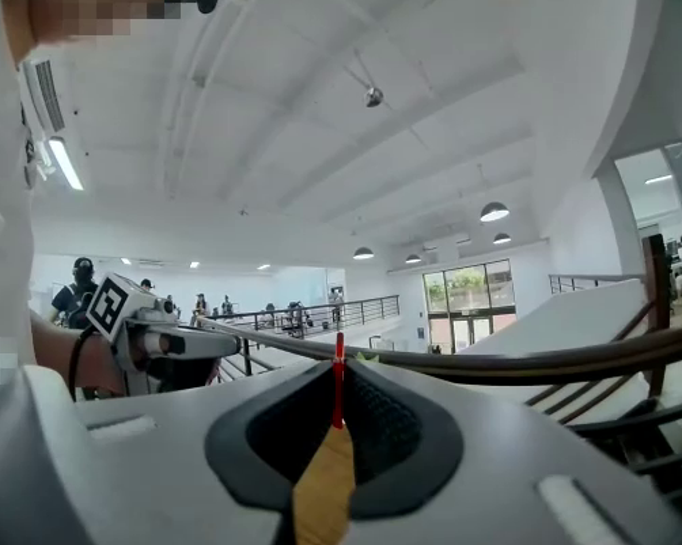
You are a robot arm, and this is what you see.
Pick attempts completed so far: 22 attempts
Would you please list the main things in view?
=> Gripper jaws, red stick, railings, hanging lamps, people, glass doors
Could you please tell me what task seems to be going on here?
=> Gripping a thin red object
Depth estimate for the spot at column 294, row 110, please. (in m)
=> around 2.48 meters
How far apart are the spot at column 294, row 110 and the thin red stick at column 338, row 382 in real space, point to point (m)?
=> around 3.47 meters
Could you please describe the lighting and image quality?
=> Bright indoor light, wide-angle distortion, slightly soft
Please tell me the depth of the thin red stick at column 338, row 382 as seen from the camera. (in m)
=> around 0.11 meters
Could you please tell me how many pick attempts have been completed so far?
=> So far, 22 attempts have been completed.
